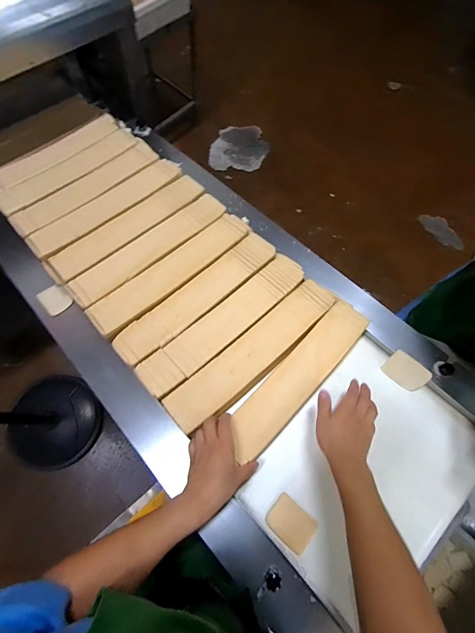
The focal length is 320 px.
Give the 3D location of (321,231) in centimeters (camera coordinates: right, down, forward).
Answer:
(50.9, -51.8, 193.4)

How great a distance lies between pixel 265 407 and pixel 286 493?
0.494 feet

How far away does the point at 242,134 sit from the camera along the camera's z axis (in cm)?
217.8

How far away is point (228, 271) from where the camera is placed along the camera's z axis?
0.673 m

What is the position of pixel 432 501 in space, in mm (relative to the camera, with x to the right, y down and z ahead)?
(337, 320, 551)

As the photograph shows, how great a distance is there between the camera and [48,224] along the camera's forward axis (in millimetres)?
734

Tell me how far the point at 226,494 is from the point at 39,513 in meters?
1.328

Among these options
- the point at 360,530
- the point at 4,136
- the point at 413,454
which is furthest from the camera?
the point at 4,136

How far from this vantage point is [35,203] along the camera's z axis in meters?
0.757

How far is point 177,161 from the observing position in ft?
2.920

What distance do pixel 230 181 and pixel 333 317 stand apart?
64.96 inches

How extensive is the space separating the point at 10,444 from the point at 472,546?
1.901 m

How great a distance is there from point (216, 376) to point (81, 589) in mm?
325

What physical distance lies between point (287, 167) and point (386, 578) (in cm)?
229.7

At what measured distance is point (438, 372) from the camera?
2.045 feet

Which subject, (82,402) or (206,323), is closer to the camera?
(206,323)

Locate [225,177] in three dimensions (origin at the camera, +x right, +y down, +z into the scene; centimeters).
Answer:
(-7.8, -89.1, 203.4)

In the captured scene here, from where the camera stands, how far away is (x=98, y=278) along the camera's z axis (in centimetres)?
66.9

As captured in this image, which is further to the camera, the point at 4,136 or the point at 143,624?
the point at 4,136

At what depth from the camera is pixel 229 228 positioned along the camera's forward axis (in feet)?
2.386

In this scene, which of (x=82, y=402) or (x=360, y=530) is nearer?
(x=360, y=530)

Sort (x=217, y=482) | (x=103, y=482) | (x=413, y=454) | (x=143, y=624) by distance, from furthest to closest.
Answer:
(x=103, y=482), (x=413, y=454), (x=217, y=482), (x=143, y=624)

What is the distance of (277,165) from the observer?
2.187 metres
